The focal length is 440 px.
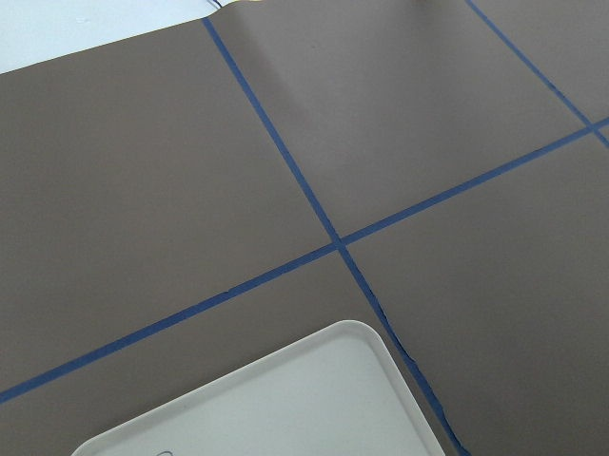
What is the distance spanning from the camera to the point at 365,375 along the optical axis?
1.413ft

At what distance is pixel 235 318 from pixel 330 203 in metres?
0.17

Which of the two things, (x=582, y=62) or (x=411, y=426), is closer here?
(x=411, y=426)

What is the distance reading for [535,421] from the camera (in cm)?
42.5

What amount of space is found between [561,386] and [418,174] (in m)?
0.27

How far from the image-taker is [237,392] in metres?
0.41

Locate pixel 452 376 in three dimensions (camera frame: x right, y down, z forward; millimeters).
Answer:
(146, 145, 438)

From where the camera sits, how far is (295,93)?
1.921 ft

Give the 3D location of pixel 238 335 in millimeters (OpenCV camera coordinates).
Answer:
(-66, 105, 440)

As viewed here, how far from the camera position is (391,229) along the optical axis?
1.662 feet

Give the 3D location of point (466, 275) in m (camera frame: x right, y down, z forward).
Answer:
(0.178, 0.050, 0.488)

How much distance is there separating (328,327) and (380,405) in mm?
87

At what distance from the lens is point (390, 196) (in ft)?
1.73

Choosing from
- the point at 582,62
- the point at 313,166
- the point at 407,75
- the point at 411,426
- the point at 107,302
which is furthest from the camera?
the point at 582,62

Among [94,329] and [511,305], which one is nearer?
[94,329]

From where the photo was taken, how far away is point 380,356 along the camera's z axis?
1.438ft

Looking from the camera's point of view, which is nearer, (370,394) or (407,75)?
(370,394)

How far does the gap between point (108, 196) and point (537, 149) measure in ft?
1.75

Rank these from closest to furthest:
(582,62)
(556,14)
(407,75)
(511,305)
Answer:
(511,305)
(407,75)
(582,62)
(556,14)

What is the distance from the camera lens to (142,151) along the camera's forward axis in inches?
20.77

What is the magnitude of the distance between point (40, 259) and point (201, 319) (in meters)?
0.18

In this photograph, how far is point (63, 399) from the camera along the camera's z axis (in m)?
0.40

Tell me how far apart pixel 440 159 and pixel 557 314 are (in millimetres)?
223
